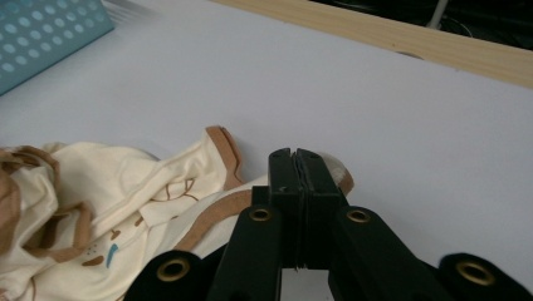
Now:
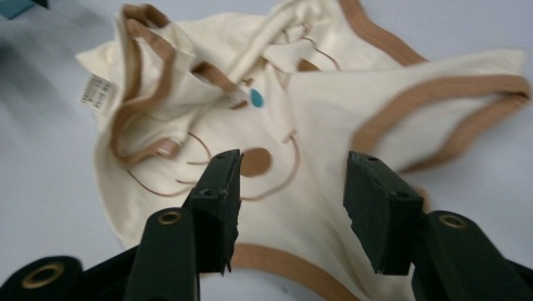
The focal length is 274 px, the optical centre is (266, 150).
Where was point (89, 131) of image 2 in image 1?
out of view
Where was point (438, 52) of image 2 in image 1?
hidden
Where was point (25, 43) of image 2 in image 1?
out of view
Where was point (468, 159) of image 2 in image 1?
out of view
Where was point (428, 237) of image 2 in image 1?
on the gripper
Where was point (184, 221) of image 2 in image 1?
on the gripper
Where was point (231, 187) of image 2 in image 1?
on the gripper
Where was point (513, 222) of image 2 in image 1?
out of view
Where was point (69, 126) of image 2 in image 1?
out of view
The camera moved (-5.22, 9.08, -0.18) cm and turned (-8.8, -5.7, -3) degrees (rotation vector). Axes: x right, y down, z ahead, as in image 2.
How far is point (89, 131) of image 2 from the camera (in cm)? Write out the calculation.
Same point in image 1: out of view, so can't triangulate
Depth ≈ 20.9 cm
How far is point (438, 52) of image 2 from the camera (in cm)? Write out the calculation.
Same point in image 1: hidden, so can't triangulate
Depth ≈ 18.5 cm
